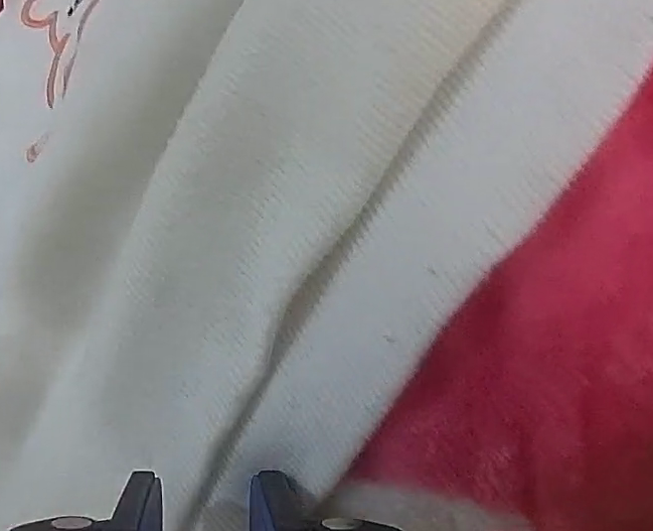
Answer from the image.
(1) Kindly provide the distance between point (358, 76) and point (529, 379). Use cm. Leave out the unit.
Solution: 7.1
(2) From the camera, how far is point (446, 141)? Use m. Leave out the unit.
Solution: 0.147
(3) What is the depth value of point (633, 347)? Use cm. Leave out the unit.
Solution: 12.7
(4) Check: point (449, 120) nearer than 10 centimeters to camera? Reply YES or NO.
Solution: NO
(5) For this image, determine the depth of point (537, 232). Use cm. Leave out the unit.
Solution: 13.9
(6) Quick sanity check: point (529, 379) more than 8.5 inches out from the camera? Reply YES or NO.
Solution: NO
